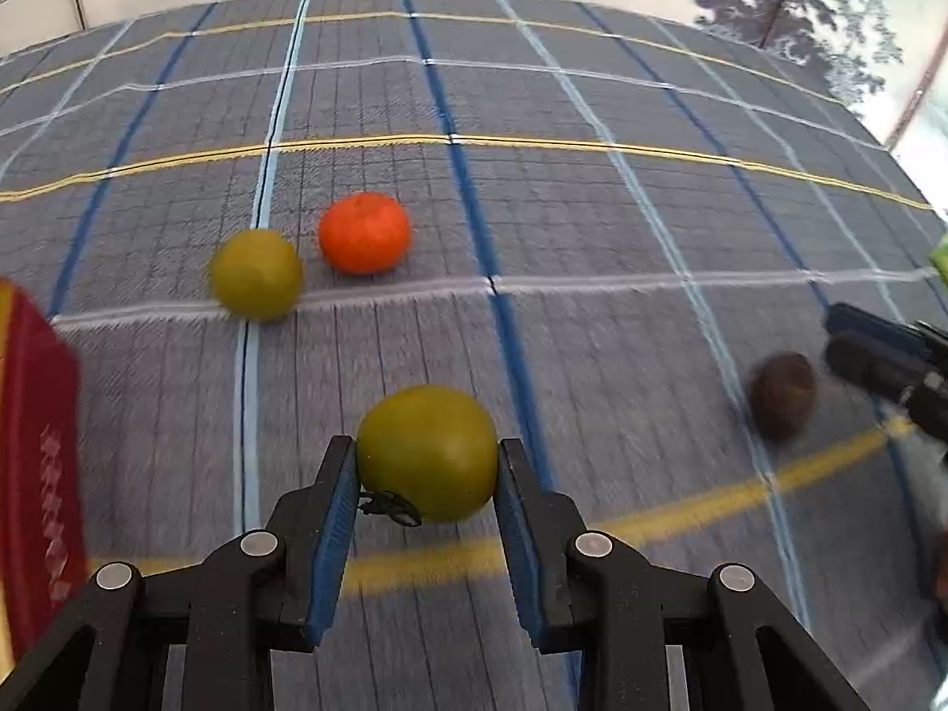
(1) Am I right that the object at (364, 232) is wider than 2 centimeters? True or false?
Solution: true
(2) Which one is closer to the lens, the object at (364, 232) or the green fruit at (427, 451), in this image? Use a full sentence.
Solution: The nearer to the camera, of the object at (364, 232) and the green fruit at (427, 451), is the green fruit.
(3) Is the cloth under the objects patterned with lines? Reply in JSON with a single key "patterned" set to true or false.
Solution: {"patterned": true}
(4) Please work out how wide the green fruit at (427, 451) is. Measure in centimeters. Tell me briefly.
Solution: Measured across, the green fruit at (427, 451) comes to 3.2 centimeters.
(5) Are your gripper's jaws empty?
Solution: No, they're holding something.
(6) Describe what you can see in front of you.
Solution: My gripper is holding a round olive-green object above a grey cloth with blue, white and yellow lines. Beyond it lie another olive-green round object and an orange-red one, with a dark brown oval object off to the right. Part of a red object shows at the left edge, and something dark juts in from the right.
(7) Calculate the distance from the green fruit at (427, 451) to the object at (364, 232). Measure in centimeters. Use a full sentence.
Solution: The Euclidean distance from the green fruit at (427, 451) to the object at (364, 232) measures 10.8 centimeters.
